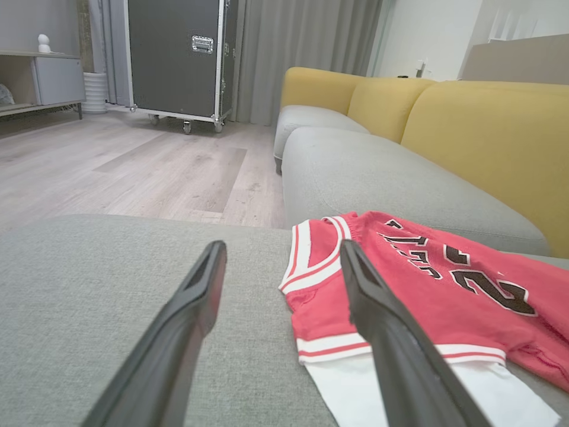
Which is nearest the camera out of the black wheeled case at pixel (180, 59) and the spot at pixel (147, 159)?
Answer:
spot at pixel (147, 159)
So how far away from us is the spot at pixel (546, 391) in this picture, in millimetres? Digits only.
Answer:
203
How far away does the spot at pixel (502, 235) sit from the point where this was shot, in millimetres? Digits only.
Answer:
635
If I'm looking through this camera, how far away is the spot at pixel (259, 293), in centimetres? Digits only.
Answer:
27
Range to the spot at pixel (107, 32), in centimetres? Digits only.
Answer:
301
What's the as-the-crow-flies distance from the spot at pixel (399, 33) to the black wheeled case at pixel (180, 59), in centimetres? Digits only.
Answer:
187
